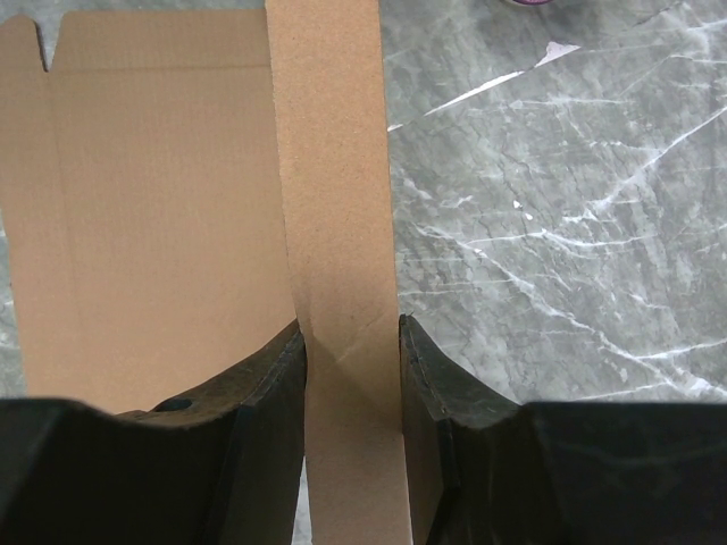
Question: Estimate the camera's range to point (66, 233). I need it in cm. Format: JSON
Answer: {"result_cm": 23.5}

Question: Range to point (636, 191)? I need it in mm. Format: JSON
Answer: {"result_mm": 272}

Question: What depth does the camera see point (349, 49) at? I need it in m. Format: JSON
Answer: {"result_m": 0.116}

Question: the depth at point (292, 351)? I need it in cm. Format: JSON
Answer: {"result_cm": 10.8}

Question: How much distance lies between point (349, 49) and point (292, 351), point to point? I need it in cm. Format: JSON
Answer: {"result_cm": 7.8}

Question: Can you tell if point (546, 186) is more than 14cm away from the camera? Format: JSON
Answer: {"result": true}

